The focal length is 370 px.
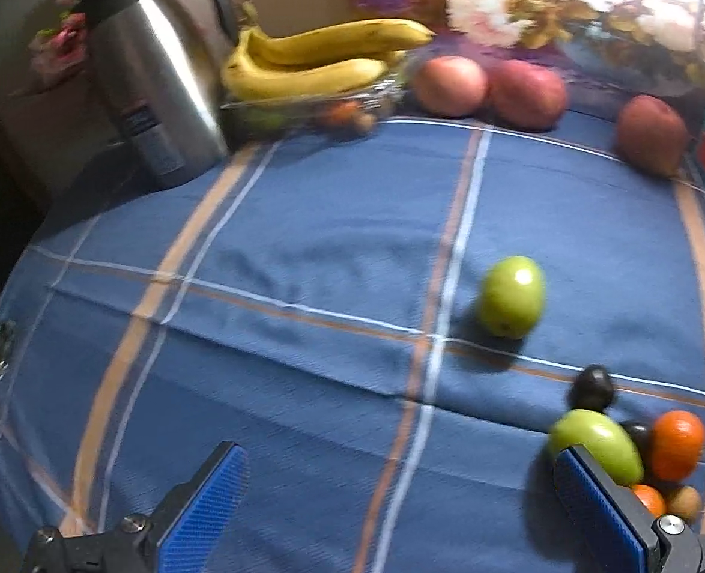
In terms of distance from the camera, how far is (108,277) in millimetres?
314

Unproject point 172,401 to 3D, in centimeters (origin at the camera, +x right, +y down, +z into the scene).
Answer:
(-12.6, 7.4, 22.4)

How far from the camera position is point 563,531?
5.32 inches

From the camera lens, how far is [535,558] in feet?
0.431

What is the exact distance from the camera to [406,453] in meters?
0.178

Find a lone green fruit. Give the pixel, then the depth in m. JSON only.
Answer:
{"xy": [512, 298], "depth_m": 0.182}

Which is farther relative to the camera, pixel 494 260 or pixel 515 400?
pixel 494 260

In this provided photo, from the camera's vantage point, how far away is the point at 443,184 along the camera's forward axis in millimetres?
283

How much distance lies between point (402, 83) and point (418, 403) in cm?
31.5

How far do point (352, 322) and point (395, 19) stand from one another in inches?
11.33

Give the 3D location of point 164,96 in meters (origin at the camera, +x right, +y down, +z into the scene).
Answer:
(-0.187, -0.190, 0.294)

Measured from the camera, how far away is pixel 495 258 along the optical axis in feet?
0.771

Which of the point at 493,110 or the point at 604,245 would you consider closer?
the point at 604,245

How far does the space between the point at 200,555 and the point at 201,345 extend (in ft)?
0.616

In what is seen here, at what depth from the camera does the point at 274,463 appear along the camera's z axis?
7.44 inches

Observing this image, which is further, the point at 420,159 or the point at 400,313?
the point at 420,159

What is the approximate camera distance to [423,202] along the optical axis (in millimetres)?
275

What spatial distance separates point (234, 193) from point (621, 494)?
0.352m

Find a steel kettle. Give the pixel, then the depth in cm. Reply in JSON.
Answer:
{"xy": [151, 75], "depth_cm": 27.2}
